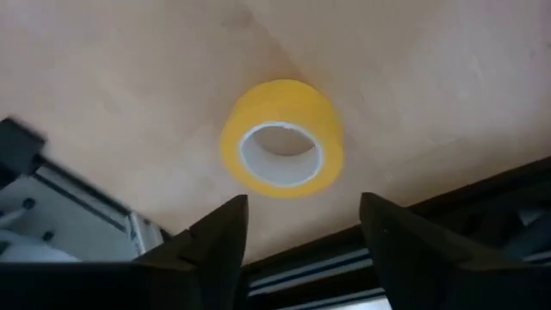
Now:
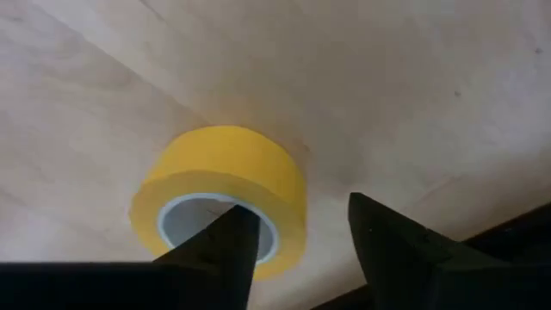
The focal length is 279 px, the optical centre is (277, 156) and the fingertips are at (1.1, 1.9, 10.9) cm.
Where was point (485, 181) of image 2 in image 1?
[481, 144]
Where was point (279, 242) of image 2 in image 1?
[323, 162]
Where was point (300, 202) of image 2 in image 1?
[340, 133]
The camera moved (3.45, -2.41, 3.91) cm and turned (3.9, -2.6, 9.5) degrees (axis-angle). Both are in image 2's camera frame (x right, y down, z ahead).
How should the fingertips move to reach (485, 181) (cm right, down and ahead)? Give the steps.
Match in image 1: (481, 144)
Lens distortion: small
Corrected for the turn = (481, 144) rotated by (-3.9, 2.6, -9.5) degrees = (497, 127)
Disparity in y = 127 - 181 = -54 px
Pixels from centre = 127 - 156 = -29 px
Depth = (focal length * move down - pixels from centre * move ahead) / disparity = (279 * (-2.41) - (-29) * 3.91) / (-54) = (-672.39 - (-113.39)) / (-54) = -559 / (-54) = 10.4 cm
Right of the camera ≈ 7.9 cm
Down from the camera ≈ 0.9 cm
From the fingertips = (right, down, depth) - fingertips = (7.9, 0.9, 10.4) - (1.1, 1.9, 10.9) = (6.8, -1.0, -0.5) cm
Would closing now pinch that exact spot? no
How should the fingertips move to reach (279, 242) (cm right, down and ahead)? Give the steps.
Match in image 1: (323, 162)
Lens distortion: small
Corrected for the turn = (323, 162) rotated by (-3.9, 2.6, -9.5) degrees = (338, 172)
Disparity in y = 172 - 242 = -70 px
Pixels from centre = 172 - 156 = 16 px
Depth = (focal length * move down - pixels from centre * move ahead) / disparity = (279 * (-2.41) - 16 * 3.91) / (-70) = (-672.39 - 62.56) / (-70) = -734.95 / (-70) = 10.5 cm
Right of the camera = (x - centre x) * depth / focal length = (279 - 277) * 10.5 / 279 = 0.1 cm
Down from the camera = (y - centre y) * depth / focal length = (242 - 156) * 10.5 / 279 = 3.2 cm
From the fingertips = (right, down, depth) - fingertips = (0.1, 3.2, 10.5) - (1.1, 1.9, 10.9) = (-1.0, 1.3, -0.4) cm
Would closing now pinch that exact spot? maybe
